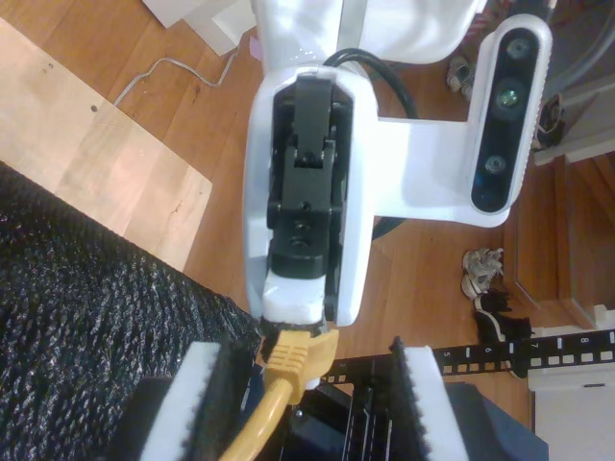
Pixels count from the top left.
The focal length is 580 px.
[request] How far into the scene is the surface at (586, 224), counting from the camera?
A) 1.64 m B) 4.72 m C) 2.78 m
[reply] B
[request] What is the Euclidean distance between the surface at (71, 403) and the surface at (541, 204)?
A) 0.68 m B) 4.60 m C) 2.43 m D) 1.29 m
[reply] B
[request] what depth is the surface at (183, 86) at
A) 6.63 m B) 1.20 m C) 2.12 m D) 3.75 m
[reply] C
[request] The surface at (71, 403): less than 0.2 m from camera?
A) No B) Yes
[reply] A
[request] State how much farther from the camera the surface at (541, 204) is than the surface at (417, 233).
A) 10.43 m B) 4.95 m C) 2.35 m D) 1.11 m
[reply] D
[request] How far away does the surface at (502, 256) sit from the point where this was shot?
A) 2.39 m B) 8.19 m C) 4.43 m
[reply] C
